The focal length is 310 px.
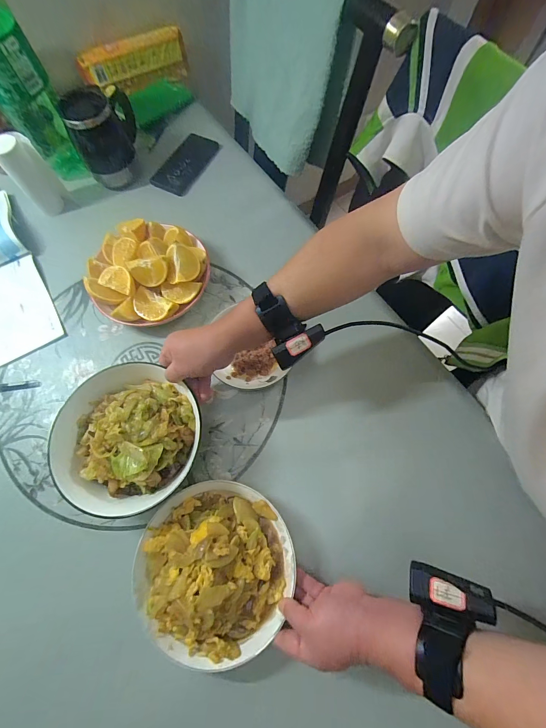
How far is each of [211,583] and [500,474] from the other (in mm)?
405

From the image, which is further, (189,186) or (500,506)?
(189,186)

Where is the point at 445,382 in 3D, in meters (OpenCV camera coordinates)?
(0.272, 0.029, 0.493)

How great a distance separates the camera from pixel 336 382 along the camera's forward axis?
50.4 cm

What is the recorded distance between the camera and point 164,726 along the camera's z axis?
0.415 m

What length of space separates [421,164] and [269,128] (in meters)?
0.458

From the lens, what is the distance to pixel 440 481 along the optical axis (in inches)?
17.65

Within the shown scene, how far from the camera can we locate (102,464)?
0.395 m

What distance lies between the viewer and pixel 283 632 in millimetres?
359

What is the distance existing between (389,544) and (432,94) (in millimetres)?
661

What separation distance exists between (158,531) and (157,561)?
0.115 ft

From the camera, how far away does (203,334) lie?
38.9 centimetres

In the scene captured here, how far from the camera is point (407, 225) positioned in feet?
0.927

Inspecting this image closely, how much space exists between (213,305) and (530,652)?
545 millimetres

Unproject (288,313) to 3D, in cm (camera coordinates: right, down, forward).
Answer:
(1.9, -6.0, 37.3)

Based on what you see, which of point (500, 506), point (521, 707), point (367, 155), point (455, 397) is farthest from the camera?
point (367, 155)

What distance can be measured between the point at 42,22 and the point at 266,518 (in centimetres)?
120.4

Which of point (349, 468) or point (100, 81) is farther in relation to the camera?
point (100, 81)

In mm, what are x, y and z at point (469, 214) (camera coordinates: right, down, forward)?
(152, -116, 243)

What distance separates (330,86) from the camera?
0.590m

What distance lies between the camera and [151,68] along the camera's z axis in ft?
2.259

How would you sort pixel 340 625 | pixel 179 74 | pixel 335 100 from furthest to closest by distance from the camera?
1. pixel 179 74
2. pixel 335 100
3. pixel 340 625
